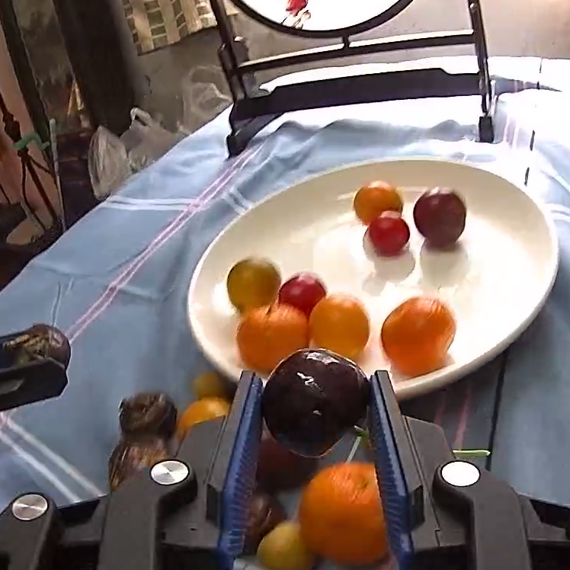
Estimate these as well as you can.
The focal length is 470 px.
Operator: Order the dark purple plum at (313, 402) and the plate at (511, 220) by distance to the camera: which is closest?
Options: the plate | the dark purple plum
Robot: the dark purple plum
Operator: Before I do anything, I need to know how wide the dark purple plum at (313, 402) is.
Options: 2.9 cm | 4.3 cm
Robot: 2.9 cm
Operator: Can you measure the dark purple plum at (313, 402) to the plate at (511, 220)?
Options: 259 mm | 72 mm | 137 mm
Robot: 259 mm
